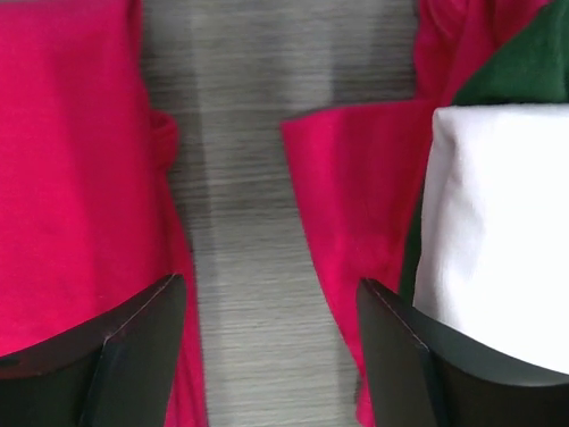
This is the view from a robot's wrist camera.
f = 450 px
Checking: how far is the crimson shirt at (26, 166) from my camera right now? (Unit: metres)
That's 0.141 m.

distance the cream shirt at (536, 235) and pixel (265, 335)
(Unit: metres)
Roughly 0.115 m.

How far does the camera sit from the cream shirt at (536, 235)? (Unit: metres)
Depth: 0.114 m.

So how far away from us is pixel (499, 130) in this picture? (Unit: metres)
It's roughly 0.109 m from the lens.

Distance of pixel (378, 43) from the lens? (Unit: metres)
0.156 m from the camera.

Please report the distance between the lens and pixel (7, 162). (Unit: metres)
0.140 m from the camera.

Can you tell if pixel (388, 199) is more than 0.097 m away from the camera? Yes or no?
Yes

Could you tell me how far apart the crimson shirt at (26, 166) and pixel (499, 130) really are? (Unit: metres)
I get 0.138 m.

